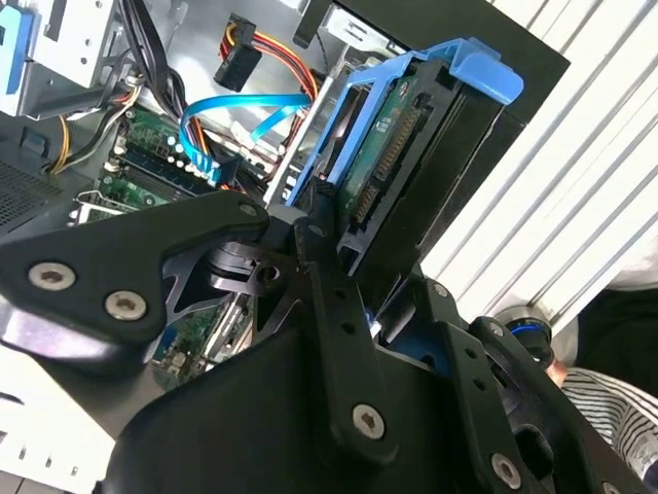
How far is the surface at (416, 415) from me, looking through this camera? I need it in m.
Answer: 0.077
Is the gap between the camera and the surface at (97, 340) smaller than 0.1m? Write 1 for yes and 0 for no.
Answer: 1
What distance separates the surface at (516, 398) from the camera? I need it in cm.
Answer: 10.2
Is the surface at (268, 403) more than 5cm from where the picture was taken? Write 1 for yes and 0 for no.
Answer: 1
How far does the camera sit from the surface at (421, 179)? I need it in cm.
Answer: 11.3
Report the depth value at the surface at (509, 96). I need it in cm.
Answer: 10.4
